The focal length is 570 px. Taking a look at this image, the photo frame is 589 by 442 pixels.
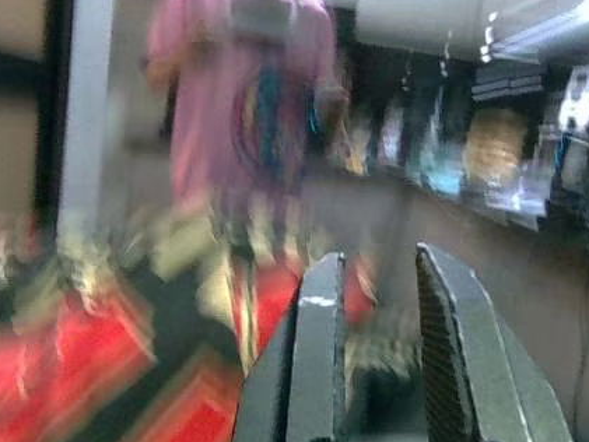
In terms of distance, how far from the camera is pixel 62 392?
0.514 ft

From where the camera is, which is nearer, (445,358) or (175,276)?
(445,358)

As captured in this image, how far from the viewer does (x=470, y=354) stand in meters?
0.08

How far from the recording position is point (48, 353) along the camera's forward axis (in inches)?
6.85

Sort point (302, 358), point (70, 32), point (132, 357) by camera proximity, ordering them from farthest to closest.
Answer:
1. point (70, 32)
2. point (132, 357)
3. point (302, 358)

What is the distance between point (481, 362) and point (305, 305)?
1.09 inches

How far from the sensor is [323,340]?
0.269 ft

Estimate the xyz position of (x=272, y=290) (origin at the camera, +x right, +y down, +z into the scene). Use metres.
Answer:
(-0.007, 0.022, 0.184)

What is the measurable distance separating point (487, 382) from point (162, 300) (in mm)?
125

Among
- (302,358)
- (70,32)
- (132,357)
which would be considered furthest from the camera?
(70,32)

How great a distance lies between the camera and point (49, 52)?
0.95 m

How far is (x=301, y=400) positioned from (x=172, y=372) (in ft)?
0.32

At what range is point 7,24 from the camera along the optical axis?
2.775 ft

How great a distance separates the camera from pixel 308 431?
69mm

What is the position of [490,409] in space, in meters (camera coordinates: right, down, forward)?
(0.024, 0.023, 0.069)

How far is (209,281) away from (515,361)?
0.12 meters

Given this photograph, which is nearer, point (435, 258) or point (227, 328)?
point (435, 258)

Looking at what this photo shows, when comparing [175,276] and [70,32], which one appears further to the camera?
[70,32]

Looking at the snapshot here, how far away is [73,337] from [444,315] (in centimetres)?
12.8

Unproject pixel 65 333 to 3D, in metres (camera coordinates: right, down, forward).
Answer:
(-0.072, 0.035, 0.181)

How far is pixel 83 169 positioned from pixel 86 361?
3.212 feet

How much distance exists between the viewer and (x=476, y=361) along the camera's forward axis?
0.247ft

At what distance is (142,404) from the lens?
0.506ft
